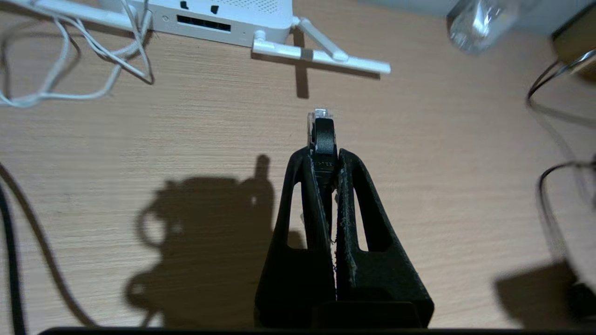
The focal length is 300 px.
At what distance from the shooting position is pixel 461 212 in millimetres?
312

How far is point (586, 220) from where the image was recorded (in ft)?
1.133

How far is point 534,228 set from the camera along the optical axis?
32.4 cm

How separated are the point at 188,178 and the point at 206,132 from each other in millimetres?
51

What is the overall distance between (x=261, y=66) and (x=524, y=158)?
340 millimetres

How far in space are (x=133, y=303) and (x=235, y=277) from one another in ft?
0.241

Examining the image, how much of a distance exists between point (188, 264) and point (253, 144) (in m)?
0.125

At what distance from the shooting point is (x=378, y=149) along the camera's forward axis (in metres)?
0.325

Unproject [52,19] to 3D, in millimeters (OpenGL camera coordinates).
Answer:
(-244, 154, -301)

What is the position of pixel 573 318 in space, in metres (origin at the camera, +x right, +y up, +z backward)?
(0.269, -0.142, -0.288)

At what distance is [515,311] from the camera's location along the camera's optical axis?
0.278 meters

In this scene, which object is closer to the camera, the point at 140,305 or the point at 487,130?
the point at 140,305

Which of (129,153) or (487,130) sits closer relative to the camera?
(129,153)

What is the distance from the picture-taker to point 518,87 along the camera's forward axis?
0.429 meters

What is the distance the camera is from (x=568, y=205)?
350 mm

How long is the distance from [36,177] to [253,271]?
191mm

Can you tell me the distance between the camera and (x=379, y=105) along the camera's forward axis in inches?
13.97

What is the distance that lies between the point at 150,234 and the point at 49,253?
0.224ft

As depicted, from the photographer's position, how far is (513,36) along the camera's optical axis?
1.602 ft

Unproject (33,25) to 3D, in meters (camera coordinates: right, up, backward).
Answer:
(-0.257, 0.144, -0.294)

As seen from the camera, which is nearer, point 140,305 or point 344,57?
point 140,305
